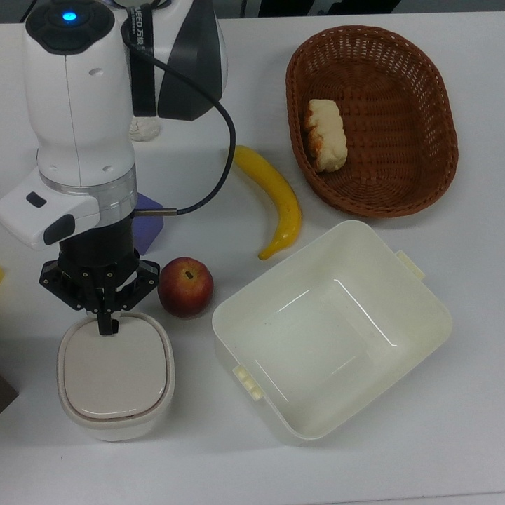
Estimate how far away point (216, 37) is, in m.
0.562
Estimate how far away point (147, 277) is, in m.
0.656
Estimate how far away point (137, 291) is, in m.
0.662
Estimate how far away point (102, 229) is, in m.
0.585
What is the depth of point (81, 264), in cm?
60.5
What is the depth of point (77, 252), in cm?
59.6
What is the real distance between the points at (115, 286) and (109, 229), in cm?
8.7
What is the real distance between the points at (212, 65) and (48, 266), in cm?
26.9
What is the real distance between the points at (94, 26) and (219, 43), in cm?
13.6
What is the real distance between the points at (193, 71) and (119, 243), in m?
0.174
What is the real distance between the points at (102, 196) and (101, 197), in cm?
0.1
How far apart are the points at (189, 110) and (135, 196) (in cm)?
9.6
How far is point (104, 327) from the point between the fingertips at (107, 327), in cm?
0.9
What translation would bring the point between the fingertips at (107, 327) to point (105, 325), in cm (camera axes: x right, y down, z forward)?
-0.1, -0.4, -0.9
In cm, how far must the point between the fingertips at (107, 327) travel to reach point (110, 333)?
1.3
